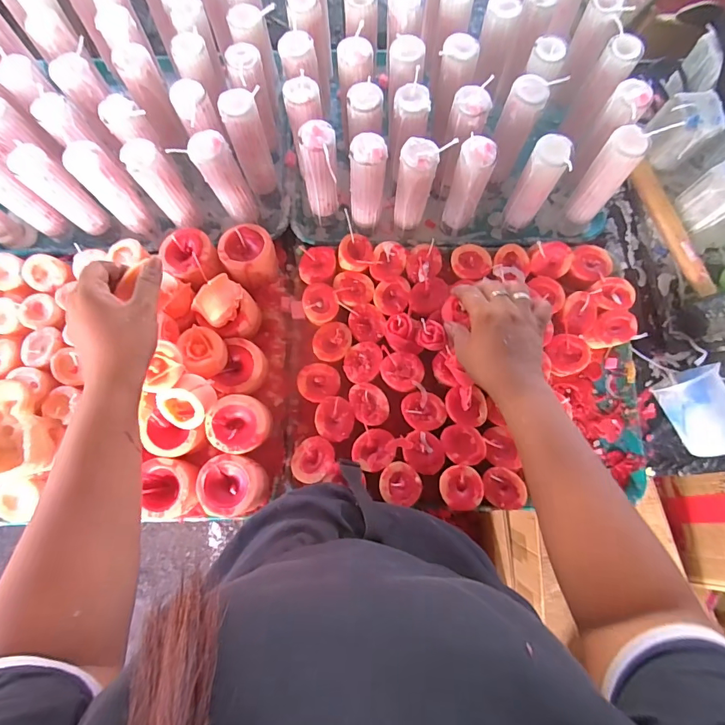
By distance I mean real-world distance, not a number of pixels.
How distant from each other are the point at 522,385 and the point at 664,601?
0.18m

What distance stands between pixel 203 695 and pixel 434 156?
483 millimetres

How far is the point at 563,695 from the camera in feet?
0.57

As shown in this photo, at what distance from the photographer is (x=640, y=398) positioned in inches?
22.65

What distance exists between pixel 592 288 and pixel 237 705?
55.2 cm

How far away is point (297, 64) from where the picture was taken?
501mm

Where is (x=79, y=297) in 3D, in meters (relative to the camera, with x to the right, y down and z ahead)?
(-0.225, -0.052, 0.343)

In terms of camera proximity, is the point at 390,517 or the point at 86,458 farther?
the point at 390,517

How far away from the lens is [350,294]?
0.56 m

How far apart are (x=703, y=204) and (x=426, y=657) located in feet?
2.13

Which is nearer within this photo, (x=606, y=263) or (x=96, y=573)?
(x=96, y=573)

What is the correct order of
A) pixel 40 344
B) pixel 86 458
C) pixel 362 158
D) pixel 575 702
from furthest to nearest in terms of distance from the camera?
pixel 40 344 > pixel 362 158 > pixel 86 458 > pixel 575 702

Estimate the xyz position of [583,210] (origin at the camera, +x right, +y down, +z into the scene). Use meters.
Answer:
(0.288, -0.198, 0.561)

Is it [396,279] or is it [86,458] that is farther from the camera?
[396,279]

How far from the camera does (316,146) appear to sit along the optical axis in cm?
46.7

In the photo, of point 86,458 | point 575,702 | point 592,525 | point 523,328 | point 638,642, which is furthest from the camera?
point 523,328

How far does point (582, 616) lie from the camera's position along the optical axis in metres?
0.33

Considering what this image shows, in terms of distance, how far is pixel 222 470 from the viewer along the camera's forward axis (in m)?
0.49

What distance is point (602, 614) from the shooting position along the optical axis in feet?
1.06

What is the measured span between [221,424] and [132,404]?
0.510 ft

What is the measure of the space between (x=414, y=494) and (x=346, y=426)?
4.38 inches

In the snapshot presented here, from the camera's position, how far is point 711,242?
0.61 meters

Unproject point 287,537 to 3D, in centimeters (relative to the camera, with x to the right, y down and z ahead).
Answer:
(-6.8, 15.9, 39.2)
